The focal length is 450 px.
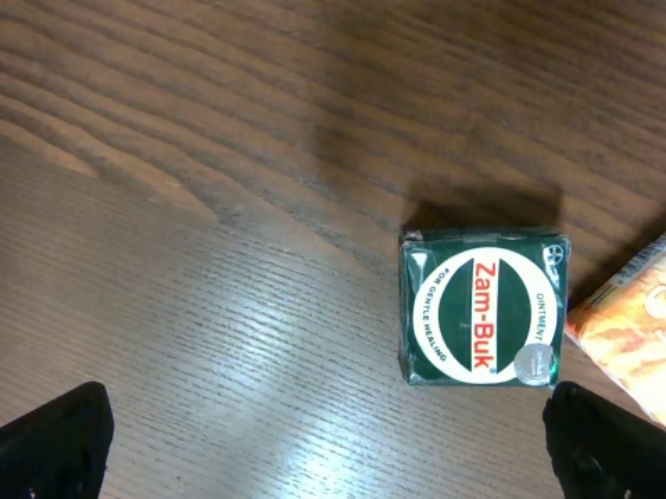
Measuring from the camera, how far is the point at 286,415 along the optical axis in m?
0.22

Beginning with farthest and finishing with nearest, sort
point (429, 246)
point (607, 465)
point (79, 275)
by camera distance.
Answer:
point (79, 275)
point (429, 246)
point (607, 465)

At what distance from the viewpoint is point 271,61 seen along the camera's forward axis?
7.49 inches

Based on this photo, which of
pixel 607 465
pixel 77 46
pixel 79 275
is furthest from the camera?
pixel 79 275

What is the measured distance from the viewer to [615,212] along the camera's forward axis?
18.9 centimetres

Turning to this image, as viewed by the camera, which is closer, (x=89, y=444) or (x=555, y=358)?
(x=89, y=444)

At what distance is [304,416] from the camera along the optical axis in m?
0.22

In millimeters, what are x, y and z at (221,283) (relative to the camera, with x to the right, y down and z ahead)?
(-53, 16, 211)

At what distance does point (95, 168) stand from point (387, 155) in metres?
0.13

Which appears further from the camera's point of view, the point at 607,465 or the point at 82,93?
the point at 82,93

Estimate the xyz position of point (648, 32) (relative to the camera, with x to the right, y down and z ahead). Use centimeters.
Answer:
(12.3, -8.4, 17.6)

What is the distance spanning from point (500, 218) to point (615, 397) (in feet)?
0.32

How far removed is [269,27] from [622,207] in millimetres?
165

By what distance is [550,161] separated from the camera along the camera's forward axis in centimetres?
18.8

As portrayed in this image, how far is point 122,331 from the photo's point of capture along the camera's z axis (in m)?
0.22

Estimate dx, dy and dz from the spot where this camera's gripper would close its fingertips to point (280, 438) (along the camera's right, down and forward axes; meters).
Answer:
(-0.023, 0.060, 0.128)

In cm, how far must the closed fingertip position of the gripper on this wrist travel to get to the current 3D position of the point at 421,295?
9.1

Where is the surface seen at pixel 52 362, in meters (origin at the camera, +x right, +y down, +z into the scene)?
(-0.145, 0.058, 0.228)

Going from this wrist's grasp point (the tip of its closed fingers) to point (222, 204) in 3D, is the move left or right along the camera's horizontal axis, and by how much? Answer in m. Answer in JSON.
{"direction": "left", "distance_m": 0.047}

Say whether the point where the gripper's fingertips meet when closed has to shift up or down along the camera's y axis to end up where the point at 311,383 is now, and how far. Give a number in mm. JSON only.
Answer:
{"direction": "down", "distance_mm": 30}

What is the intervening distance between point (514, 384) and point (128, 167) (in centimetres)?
19.1

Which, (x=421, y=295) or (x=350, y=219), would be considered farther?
(x=350, y=219)

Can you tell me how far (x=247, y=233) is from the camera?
20.5cm

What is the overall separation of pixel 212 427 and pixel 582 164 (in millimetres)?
210

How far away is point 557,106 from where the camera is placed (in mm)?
184

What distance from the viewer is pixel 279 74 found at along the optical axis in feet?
0.63

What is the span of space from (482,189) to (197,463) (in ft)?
0.64
